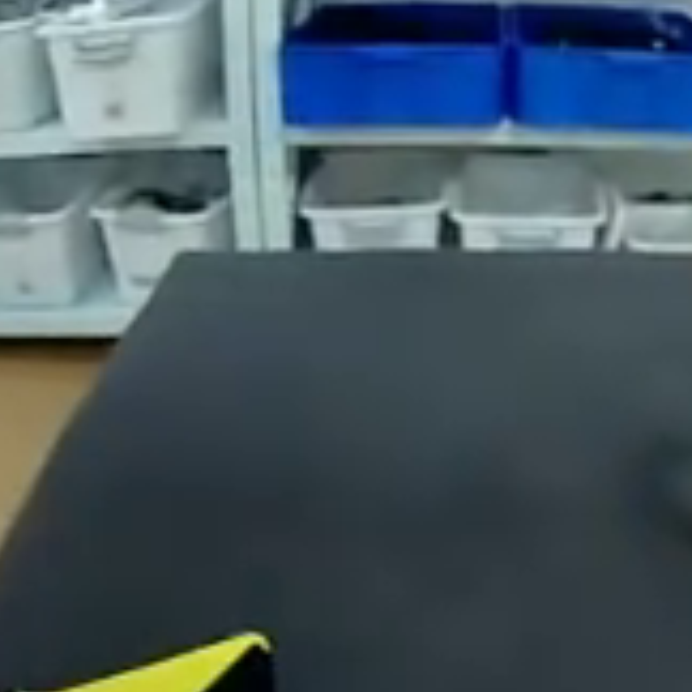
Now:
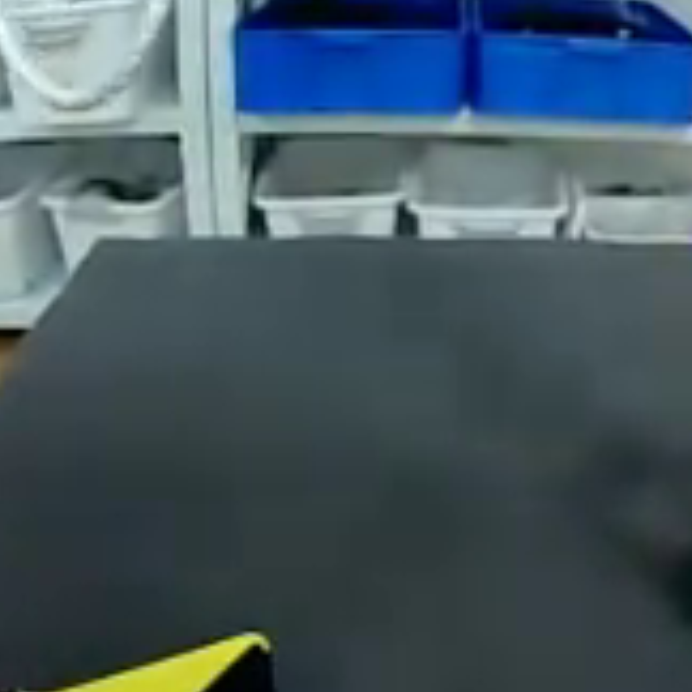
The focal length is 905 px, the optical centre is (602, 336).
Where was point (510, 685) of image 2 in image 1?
[571, 633]
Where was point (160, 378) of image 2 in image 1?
[247, 377]
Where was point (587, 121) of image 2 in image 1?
[624, 131]
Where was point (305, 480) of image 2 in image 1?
[386, 465]
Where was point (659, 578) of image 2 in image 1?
out of view
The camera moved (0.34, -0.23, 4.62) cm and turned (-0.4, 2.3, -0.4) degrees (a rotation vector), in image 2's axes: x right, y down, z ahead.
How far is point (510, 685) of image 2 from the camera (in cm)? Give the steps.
In image 1: (571, 633)
Lens distortion: too large to triangulate
Depth by eye ≈ 23.8 cm
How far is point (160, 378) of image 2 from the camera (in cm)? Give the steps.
In image 1: (247, 377)
Lens distortion: too large to triangulate
Depth by eye ≈ 35.3 cm
